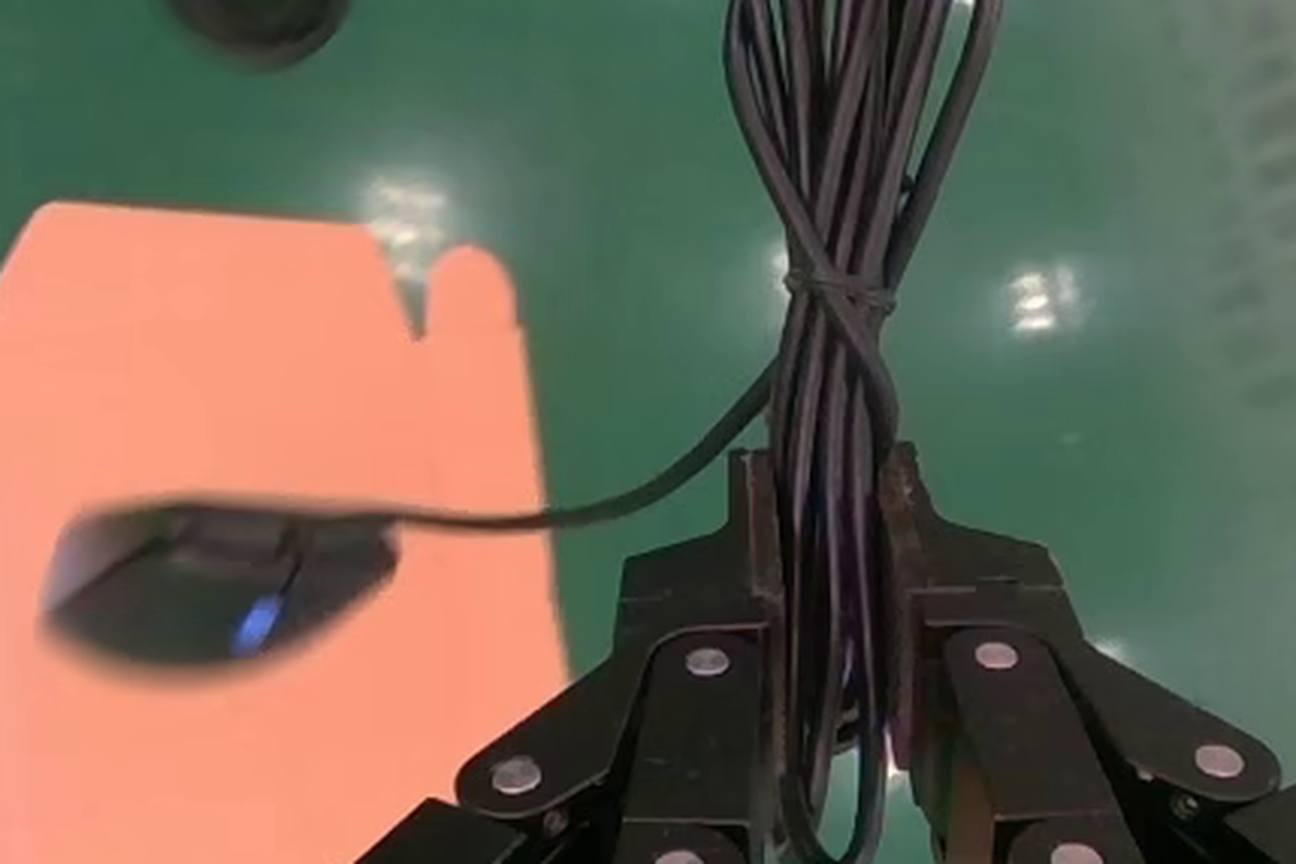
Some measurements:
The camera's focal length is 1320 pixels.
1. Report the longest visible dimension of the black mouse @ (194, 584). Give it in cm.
12.0 centimeters
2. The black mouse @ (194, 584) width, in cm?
5.8 centimeters
